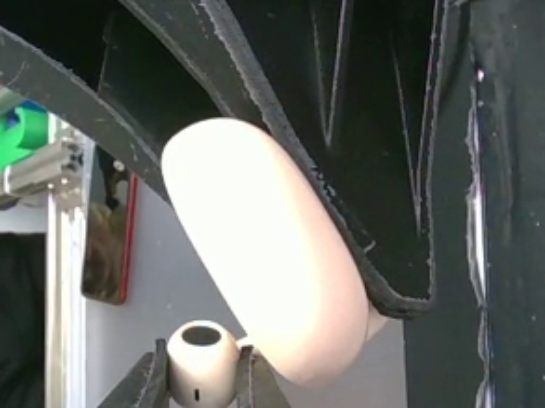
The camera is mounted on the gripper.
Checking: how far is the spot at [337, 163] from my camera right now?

Roughly 14.5 centimetres

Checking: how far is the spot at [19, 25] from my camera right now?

Roughly 16.3 centimetres

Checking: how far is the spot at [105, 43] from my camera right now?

Roughly 17.2 centimetres

